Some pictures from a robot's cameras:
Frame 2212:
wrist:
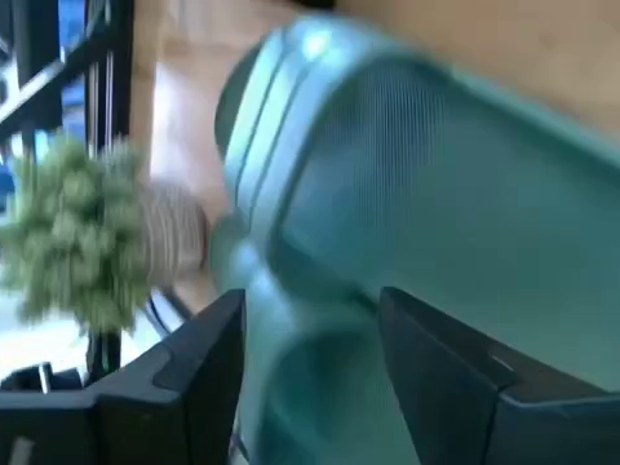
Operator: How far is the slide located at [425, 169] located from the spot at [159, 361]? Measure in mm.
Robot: about 123 mm
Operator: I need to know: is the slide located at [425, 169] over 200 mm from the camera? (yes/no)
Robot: no
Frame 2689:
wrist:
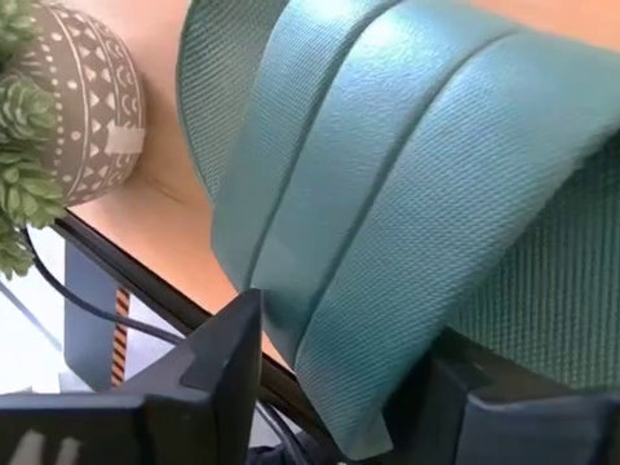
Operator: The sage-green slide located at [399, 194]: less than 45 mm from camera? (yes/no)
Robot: no
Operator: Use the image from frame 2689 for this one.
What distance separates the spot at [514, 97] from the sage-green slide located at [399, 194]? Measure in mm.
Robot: about 23 mm
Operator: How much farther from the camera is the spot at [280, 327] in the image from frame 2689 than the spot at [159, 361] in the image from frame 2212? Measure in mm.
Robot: 39 mm
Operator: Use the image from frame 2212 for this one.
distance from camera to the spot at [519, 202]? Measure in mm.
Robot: about 149 mm
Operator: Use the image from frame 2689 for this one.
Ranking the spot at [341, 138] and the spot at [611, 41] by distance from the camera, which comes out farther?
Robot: the spot at [611, 41]
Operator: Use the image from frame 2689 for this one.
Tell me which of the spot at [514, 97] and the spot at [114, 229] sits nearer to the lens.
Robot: the spot at [514, 97]
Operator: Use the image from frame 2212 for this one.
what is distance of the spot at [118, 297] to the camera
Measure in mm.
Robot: about 277 mm
